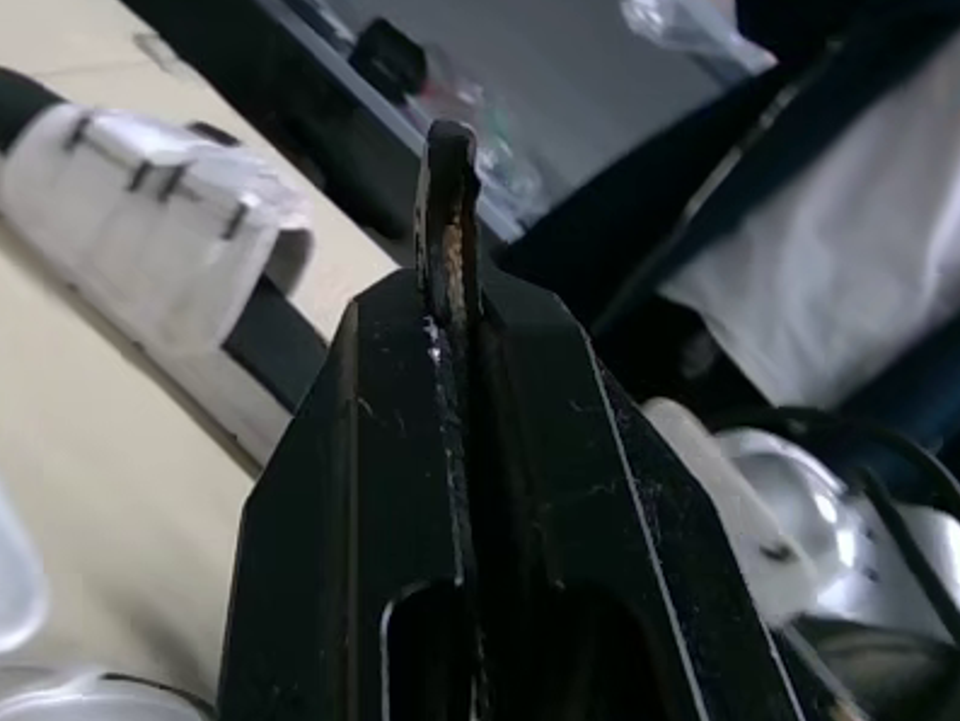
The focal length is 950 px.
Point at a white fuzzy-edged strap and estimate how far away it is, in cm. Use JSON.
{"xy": [163, 218], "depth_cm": 35.5}
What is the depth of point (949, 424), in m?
0.85
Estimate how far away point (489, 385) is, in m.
0.07
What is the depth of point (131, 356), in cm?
36.2
